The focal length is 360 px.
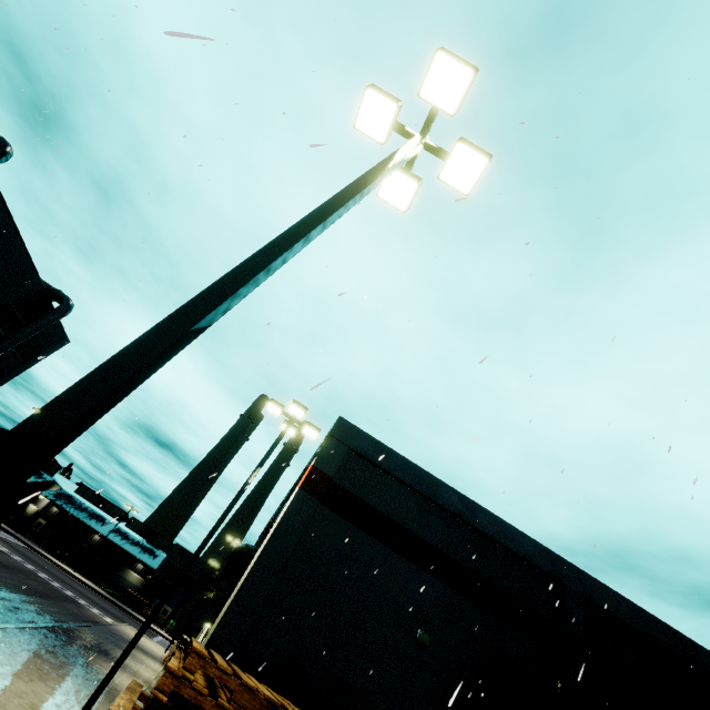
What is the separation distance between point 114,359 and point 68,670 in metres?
16.7

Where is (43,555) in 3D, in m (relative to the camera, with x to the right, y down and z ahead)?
(-40.40, 26.00, 46.09)

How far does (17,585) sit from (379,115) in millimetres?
31167

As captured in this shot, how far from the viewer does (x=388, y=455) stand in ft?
48.6

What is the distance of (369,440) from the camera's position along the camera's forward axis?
1491 centimetres

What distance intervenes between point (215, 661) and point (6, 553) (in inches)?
1608

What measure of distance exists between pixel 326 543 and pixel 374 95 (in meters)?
12.7

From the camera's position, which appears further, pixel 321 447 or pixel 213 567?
pixel 213 567

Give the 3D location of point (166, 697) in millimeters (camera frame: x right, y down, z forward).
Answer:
(-1786, 3250, 3371)

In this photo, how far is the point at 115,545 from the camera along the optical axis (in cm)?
6456

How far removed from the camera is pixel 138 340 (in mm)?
2252

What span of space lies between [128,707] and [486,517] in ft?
45.6

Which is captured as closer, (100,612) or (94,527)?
(100,612)

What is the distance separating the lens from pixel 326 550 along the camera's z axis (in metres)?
12.2

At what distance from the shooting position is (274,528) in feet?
38.9

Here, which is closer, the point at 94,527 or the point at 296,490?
the point at 296,490

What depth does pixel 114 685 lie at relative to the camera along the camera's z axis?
1373 centimetres

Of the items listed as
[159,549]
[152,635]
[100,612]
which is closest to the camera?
[100,612]

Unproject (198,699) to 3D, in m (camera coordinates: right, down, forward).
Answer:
(-1.51, 3.31, 3.41)

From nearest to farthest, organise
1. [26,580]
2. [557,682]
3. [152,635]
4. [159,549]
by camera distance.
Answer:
[557,682] < [26,580] < [152,635] < [159,549]

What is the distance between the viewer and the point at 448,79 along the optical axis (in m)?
5.44

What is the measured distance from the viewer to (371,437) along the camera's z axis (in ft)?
49.3

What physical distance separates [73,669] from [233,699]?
48.0 ft
